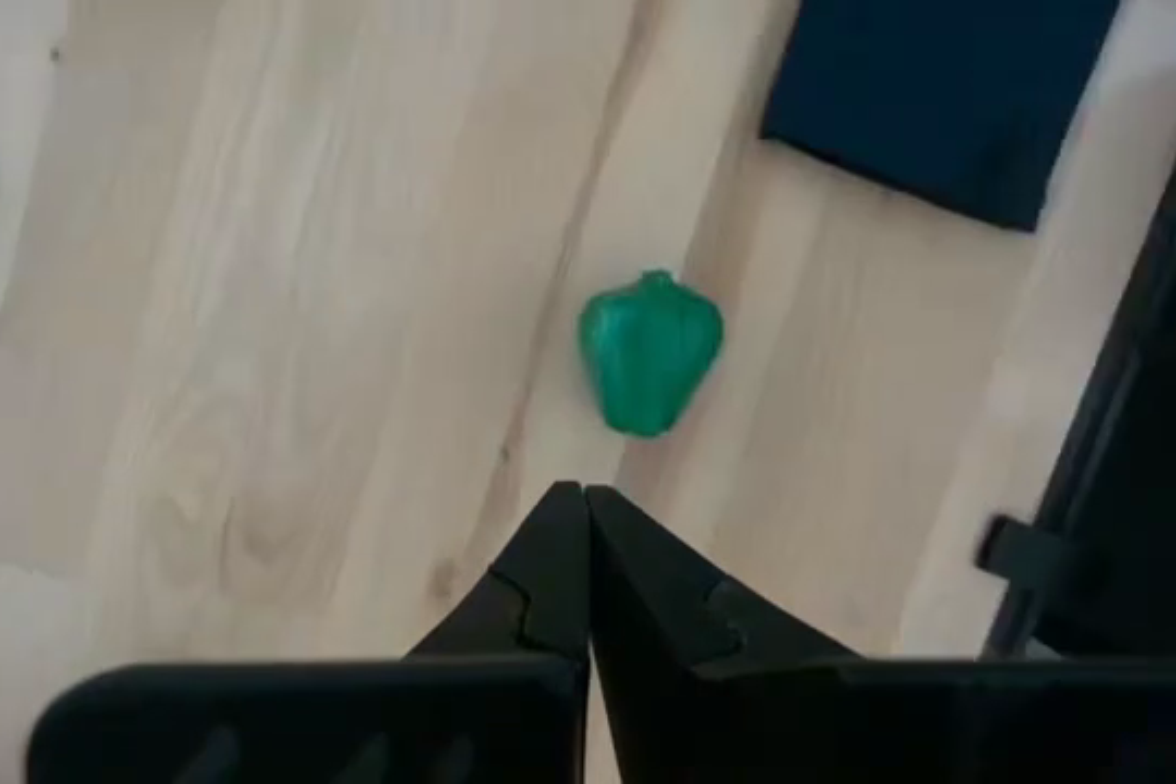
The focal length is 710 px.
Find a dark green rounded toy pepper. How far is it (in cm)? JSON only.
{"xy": [647, 323], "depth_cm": 25.2}
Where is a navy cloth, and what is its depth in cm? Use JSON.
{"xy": [928, 88], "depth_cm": 26.4}
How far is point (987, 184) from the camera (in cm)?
27.6
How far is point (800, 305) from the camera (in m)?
0.283
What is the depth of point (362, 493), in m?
0.277
